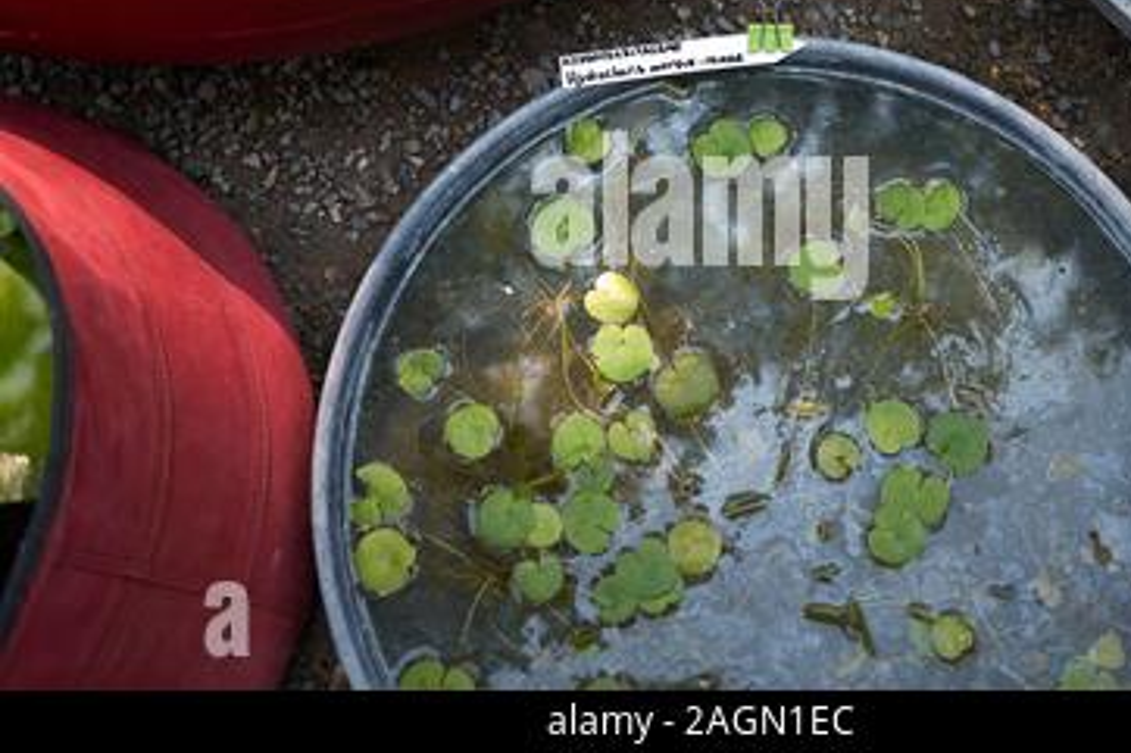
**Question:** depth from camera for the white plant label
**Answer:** 1.31 meters or so.

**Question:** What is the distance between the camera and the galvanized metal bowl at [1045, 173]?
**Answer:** That's 1.31 meters.

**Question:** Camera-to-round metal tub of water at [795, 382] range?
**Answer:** It's about 1.29 meters away.

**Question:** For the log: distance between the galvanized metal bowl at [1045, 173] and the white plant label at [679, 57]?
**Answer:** 0.21 meters or so.

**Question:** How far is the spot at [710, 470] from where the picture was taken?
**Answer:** That's 1.28 meters.

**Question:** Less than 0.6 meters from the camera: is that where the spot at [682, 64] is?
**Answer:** no

